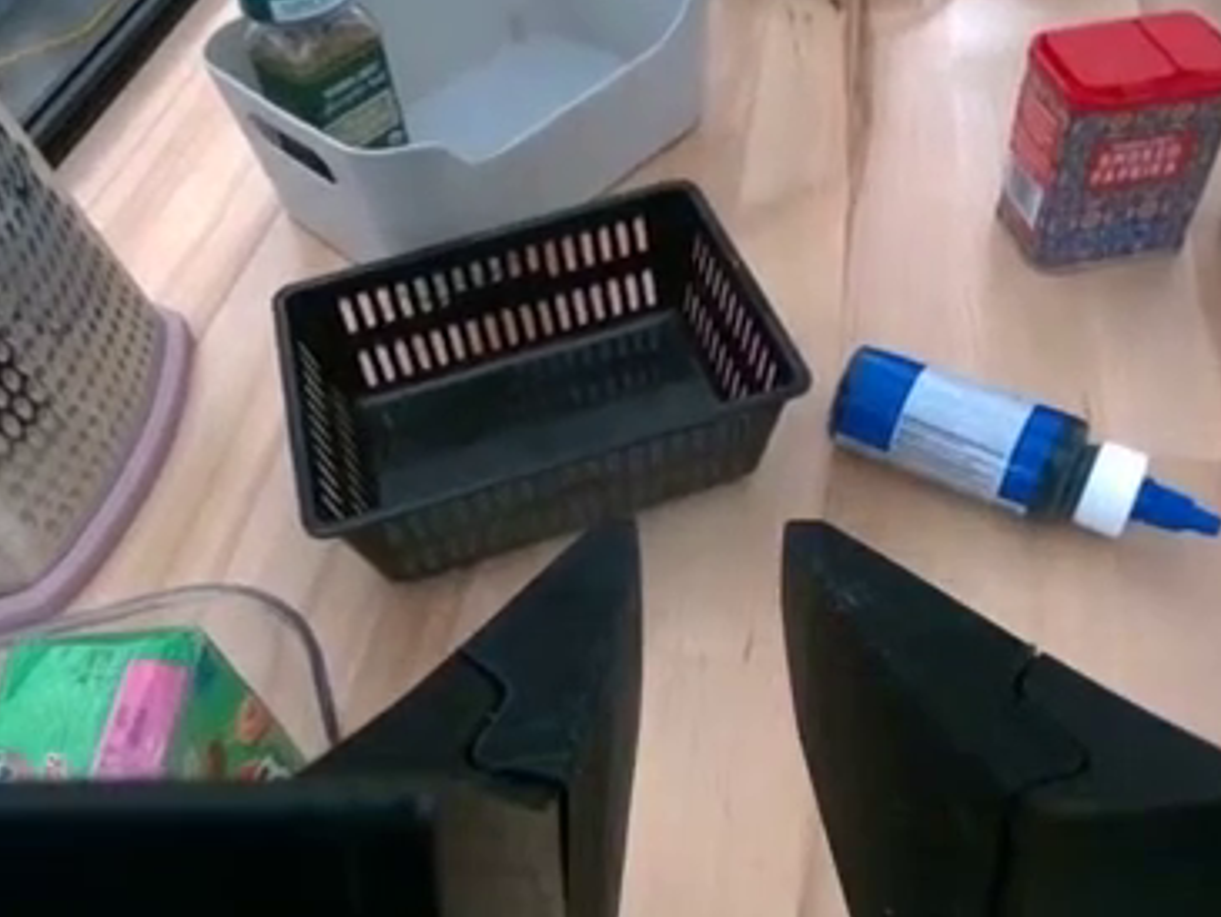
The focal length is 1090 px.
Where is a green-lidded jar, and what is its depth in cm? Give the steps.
Location: (316, 48)
Edge pixels: (253, 65), (376, 34)
Size in pixels = √((376 − 253)² + (65 − 34)²) = 127 px
True size ≈ 5.1 cm
Depth = focal length × true size / size in pixels = 1090 × 5.1 / 127 = 43.8 cm
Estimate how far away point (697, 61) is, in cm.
48.4
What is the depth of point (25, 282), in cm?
35.1
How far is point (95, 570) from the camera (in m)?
0.37
